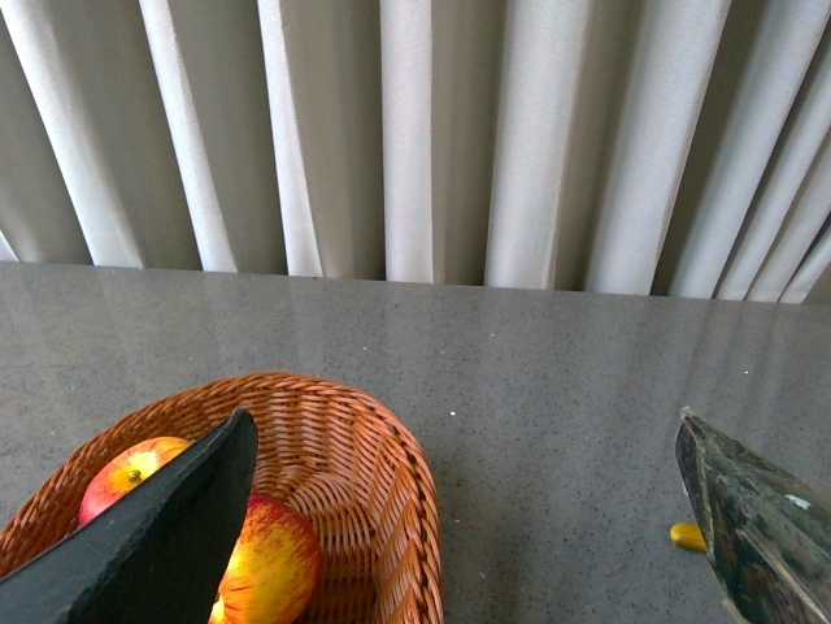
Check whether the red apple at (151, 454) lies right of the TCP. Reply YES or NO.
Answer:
NO
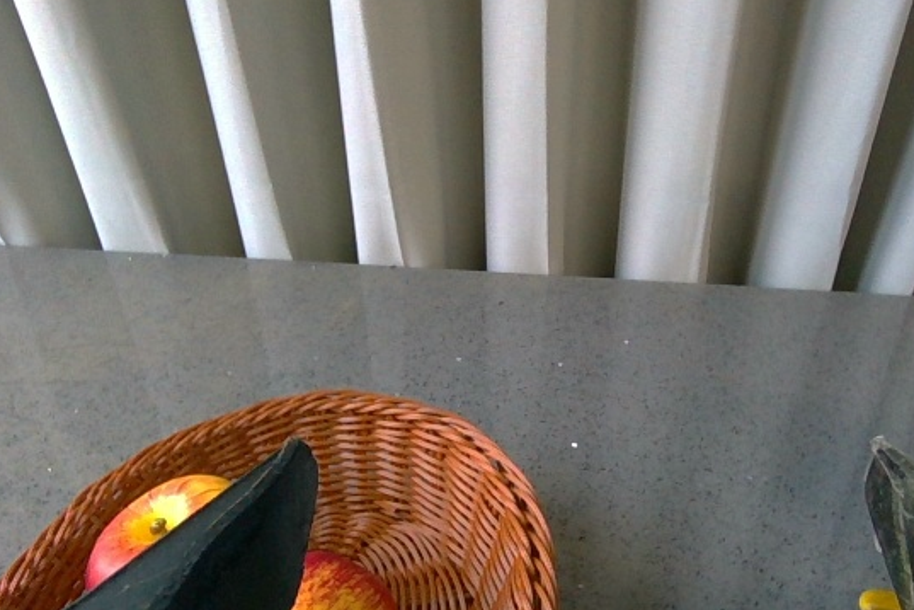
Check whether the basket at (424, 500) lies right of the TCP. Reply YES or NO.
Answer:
NO
